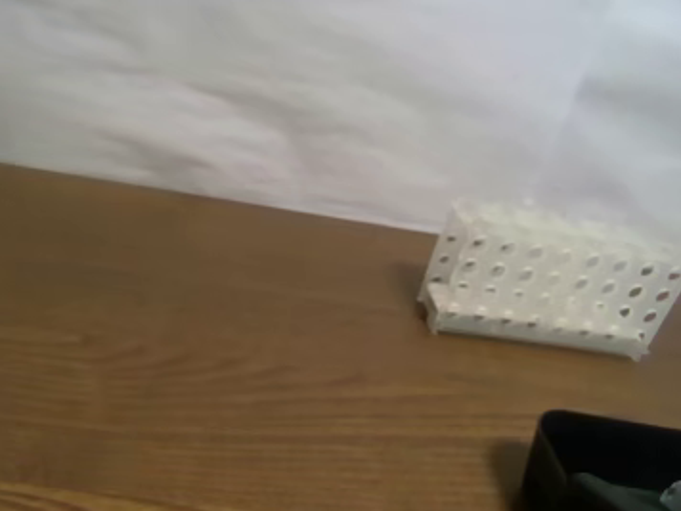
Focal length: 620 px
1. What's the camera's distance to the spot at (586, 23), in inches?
23.5 inches
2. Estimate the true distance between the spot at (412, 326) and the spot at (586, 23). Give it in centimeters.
32.2 centimeters
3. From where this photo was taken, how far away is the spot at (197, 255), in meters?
0.517 meters
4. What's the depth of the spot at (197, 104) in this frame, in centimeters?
58.3 centimeters
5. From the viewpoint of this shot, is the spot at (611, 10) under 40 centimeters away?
no
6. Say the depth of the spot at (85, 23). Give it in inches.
21.1 inches
